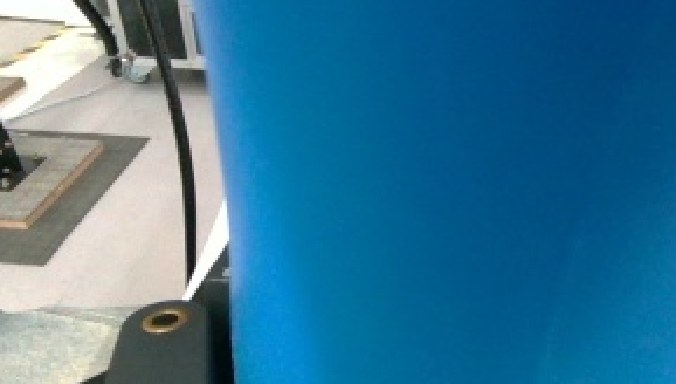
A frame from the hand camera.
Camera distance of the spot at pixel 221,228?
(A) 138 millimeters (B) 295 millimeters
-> B
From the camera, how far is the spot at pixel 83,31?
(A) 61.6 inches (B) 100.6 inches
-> B
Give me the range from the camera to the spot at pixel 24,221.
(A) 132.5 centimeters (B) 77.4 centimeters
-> A
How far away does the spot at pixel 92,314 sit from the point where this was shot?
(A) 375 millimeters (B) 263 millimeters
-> A
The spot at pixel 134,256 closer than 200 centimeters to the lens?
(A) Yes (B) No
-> A
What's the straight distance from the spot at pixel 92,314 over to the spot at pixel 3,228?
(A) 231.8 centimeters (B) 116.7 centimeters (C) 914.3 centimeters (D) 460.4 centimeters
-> B
